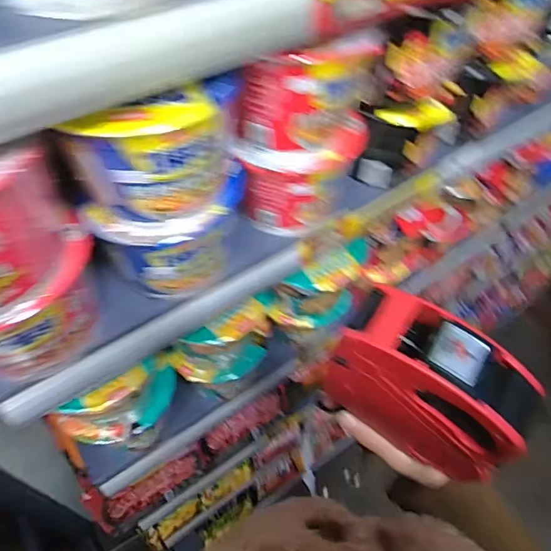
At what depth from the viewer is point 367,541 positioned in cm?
19.4

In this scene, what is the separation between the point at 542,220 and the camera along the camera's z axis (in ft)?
3.99

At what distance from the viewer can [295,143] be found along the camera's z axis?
0.41m

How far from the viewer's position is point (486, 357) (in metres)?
0.25

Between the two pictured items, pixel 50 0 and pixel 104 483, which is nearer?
pixel 50 0

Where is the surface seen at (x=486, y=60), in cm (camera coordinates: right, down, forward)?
(24.4, -24.9, 52.5)

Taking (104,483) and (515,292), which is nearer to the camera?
(104,483)

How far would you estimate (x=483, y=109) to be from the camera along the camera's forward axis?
568 millimetres

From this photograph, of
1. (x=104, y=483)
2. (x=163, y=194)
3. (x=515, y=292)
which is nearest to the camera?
(x=163, y=194)

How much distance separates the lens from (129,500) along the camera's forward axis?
78.3 cm

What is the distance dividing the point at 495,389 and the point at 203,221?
0.818ft

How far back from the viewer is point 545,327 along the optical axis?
1.72 meters

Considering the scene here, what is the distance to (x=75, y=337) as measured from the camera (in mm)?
405

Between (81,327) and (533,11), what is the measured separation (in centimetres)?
55.4

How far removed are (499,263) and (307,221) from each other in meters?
0.90

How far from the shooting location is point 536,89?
0.63 metres

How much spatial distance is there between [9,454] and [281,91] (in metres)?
0.86

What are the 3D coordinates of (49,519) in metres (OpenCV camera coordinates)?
(-0.450, 0.484, 0.930)

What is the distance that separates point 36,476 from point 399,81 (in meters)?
0.96

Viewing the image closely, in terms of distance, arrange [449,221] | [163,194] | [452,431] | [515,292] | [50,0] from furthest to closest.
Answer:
[515,292], [449,221], [163,194], [452,431], [50,0]

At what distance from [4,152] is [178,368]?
0.41m

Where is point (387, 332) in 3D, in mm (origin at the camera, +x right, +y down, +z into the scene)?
(63, 32, 259)

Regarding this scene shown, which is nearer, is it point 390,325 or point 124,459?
point 390,325
